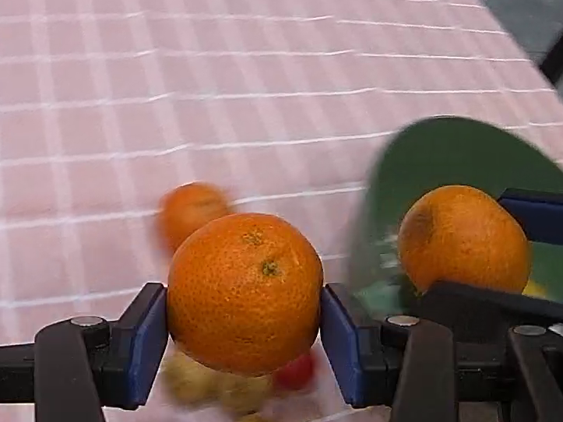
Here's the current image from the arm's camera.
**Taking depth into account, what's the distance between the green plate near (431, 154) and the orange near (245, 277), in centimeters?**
It's about 24.0 cm.

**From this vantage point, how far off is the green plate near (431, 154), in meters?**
I'd say 0.348 m.

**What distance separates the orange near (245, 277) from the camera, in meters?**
Roughly 0.139 m from the viewpoint.

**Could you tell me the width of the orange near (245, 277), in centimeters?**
It measures about 3.9 cm.

